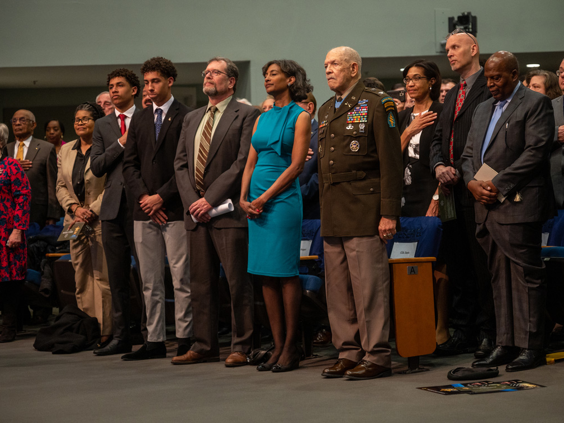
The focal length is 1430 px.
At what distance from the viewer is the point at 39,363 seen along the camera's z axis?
8.67 meters

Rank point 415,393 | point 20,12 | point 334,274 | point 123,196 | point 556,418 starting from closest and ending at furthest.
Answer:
point 556,418 → point 415,393 → point 334,274 → point 123,196 → point 20,12

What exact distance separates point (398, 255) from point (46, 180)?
5406mm

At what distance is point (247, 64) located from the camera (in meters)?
18.1

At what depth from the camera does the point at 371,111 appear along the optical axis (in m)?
7.16

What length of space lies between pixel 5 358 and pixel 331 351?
2.08 metres

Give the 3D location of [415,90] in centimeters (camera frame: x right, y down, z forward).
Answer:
(83, -76, 895)

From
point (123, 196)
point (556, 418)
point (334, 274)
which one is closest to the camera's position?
point (556, 418)

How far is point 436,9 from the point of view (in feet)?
58.1

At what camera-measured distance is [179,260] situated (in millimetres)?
8604

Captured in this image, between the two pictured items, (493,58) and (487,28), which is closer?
(493,58)

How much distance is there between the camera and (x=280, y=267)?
7.58 meters

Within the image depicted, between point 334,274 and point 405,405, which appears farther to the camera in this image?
point 334,274

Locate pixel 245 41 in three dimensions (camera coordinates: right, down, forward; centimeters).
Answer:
(-46, -212, 1788)

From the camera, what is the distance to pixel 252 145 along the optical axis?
7.97 m

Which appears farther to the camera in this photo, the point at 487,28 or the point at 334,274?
the point at 487,28

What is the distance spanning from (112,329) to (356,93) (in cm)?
321

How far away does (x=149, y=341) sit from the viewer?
28.8 feet

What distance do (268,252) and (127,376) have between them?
3.26 ft

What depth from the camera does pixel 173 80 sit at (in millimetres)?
9112

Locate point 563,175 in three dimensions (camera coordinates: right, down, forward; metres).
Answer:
(1.81, -0.23, 9.22)

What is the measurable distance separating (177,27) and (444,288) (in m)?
10.2

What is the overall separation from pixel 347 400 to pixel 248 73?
12.3 metres
